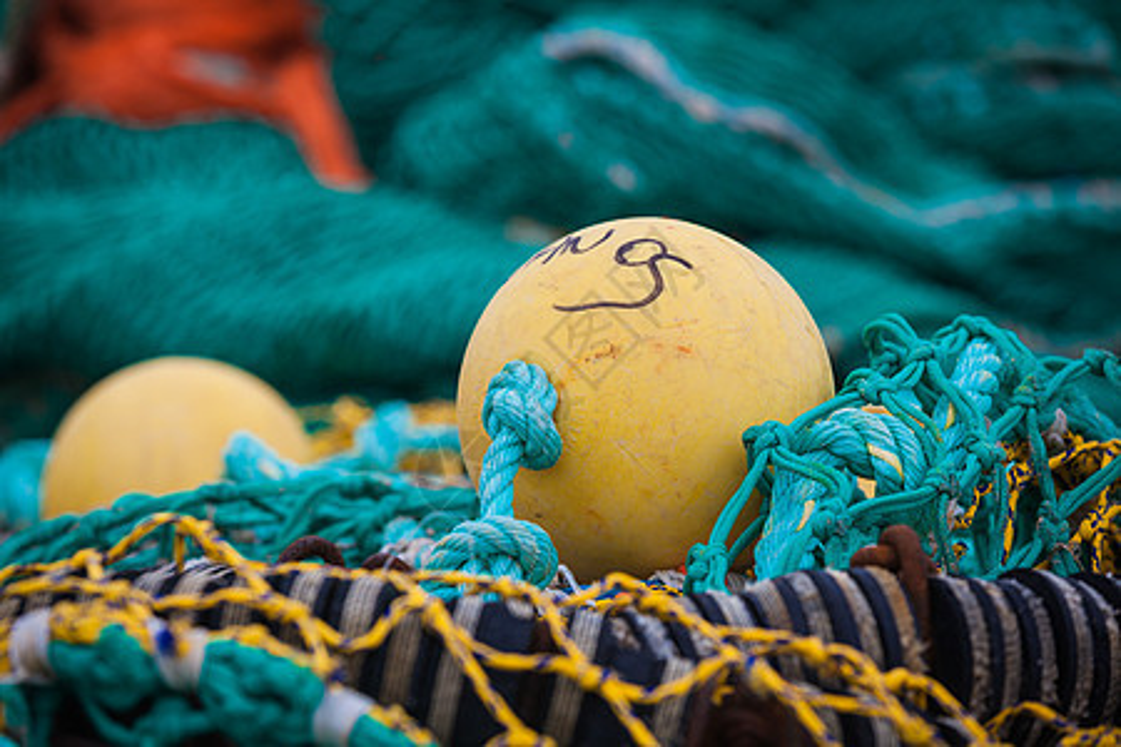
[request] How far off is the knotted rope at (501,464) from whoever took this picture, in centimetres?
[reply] About 95.1 centimetres.
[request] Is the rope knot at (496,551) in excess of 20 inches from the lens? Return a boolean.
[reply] true
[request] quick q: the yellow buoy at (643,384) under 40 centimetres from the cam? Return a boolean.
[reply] false
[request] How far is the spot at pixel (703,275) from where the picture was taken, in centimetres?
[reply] Approximately 100.4 centimetres.
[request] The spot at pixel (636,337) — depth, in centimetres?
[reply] Depth: 97.9 centimetres.
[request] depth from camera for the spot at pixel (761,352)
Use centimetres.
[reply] 99.2 centimetres or so.
